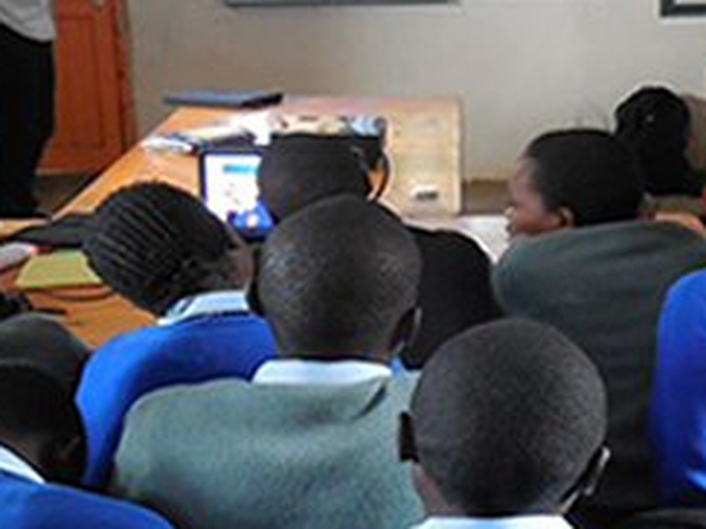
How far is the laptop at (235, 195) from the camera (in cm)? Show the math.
Edges: (250, 148), (250, 241)
Actual size ≈ 17.9 cm
Apparent size = 241 - 148 = 93 px
Focal length ≈ 1230 px
Distance = focal length · actual size / apparent size = 1230 · 17.9 / 93 = 236.7 cm
